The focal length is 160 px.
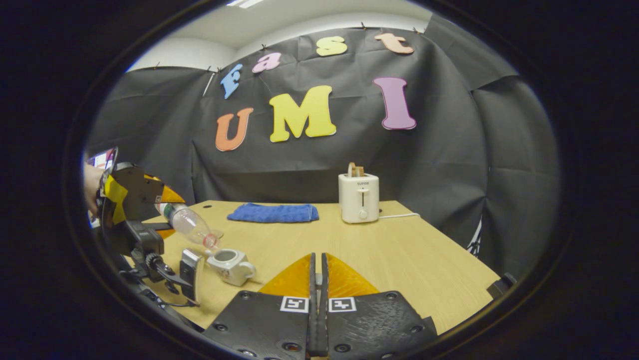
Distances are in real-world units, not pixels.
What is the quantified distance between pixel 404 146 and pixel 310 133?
0.460m

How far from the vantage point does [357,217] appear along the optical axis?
1.705 feet

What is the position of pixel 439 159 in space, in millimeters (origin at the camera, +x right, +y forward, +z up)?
(563, 587, 188)

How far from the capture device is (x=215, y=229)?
48.7 cm

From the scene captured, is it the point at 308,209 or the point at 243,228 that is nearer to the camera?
the point at 243,228

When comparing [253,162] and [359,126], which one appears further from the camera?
[253,162]

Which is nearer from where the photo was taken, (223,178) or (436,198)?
(436,198)

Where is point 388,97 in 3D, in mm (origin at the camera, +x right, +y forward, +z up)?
(332, 587, 521)

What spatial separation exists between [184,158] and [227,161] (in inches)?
23.89

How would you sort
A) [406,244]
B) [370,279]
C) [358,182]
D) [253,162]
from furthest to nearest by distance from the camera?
[253,162], [358,182], [406,244], [370,279]

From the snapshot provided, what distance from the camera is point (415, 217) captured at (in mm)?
522

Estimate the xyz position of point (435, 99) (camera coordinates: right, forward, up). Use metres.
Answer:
(0.571, 0.505, 0.526)

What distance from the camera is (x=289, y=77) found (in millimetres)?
760

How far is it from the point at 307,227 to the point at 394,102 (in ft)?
2.352

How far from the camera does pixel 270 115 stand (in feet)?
2.791

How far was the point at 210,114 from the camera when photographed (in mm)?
1042

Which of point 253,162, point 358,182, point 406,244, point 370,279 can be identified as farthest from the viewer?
point 253,162

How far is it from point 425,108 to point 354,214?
654 millimetres

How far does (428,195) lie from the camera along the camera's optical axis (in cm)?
65.1

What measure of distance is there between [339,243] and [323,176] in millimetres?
475

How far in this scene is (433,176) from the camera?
619 millimetres

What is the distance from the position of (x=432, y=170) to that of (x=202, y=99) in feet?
6.482

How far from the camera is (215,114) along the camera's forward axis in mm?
1025
